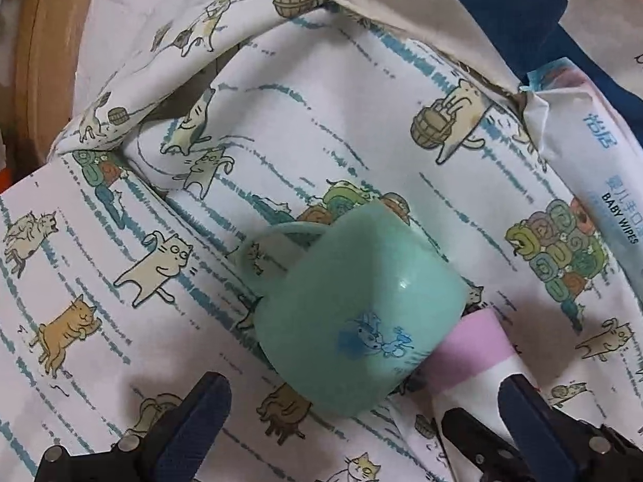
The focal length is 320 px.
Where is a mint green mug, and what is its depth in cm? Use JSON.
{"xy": [371, 298], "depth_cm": 13.6}
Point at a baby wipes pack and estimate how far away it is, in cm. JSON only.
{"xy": [576, 131], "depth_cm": 12.0}
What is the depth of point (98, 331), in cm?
11.5
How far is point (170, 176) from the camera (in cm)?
17.5
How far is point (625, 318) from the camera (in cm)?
17.6
